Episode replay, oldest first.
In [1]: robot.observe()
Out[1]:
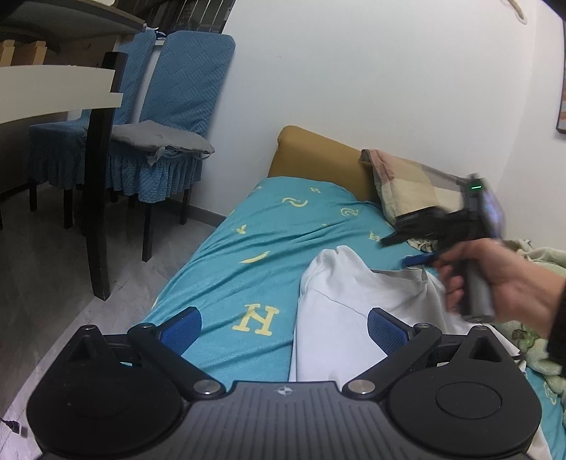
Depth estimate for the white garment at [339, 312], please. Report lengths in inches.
12.3 inches
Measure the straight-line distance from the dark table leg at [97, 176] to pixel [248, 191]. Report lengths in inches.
29.5 inches
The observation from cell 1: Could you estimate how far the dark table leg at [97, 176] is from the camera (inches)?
19.6 inches
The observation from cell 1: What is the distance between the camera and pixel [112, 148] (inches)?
26.9 inches
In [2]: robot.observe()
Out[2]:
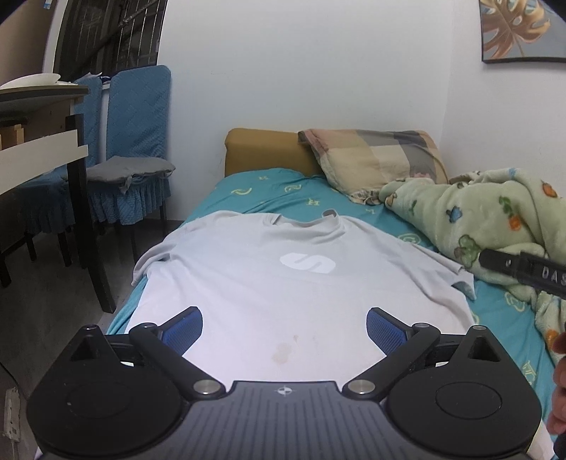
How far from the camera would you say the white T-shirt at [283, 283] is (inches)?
15.8 inches
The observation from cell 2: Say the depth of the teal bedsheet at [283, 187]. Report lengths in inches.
35.1 inches
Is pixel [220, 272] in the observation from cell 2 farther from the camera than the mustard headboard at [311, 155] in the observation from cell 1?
Nope
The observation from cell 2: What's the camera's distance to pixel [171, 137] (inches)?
46.3 inches
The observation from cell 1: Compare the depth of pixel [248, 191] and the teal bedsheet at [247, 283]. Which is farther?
Pixel [248, 191]
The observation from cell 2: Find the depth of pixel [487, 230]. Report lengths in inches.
19.1 inches
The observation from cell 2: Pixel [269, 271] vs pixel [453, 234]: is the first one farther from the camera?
Nope
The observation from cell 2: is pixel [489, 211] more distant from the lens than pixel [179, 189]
Nope
